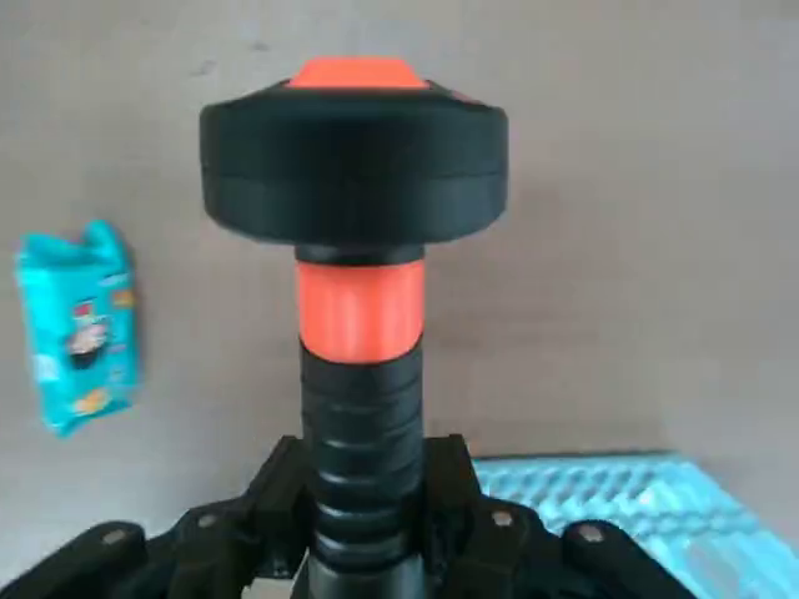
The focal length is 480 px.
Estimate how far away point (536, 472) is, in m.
0.380
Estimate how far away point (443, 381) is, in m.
0.365
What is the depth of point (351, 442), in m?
0.099
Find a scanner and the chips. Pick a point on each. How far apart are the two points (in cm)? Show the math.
Scanner: pixel (356, 164), depth ≈ 7.1 cm
Chips: pixel (79, 325), depth ≈ 28.2 cm
Gap across the image ≈ 18.7 cm
Depth gap = 28.2 - 7.1 = 21.1 cm
Distance = √(gap across the image² + depth gap²) = √(18.7² + 21.1²) = 28.2 cm
